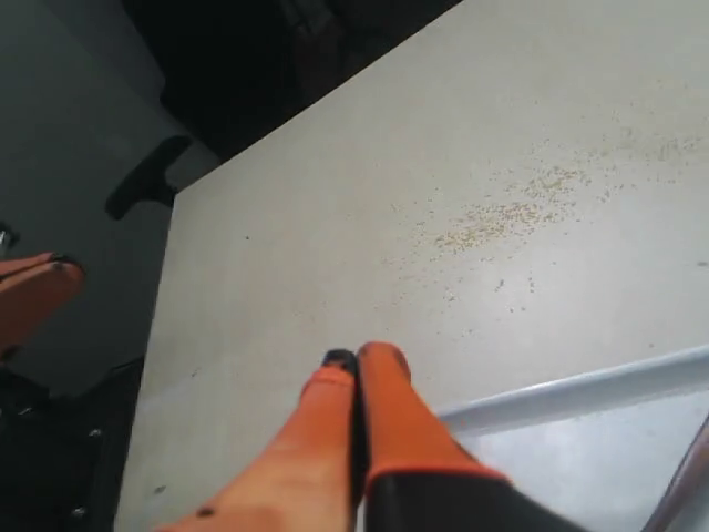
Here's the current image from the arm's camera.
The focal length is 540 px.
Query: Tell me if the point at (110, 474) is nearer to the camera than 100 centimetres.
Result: Yep.
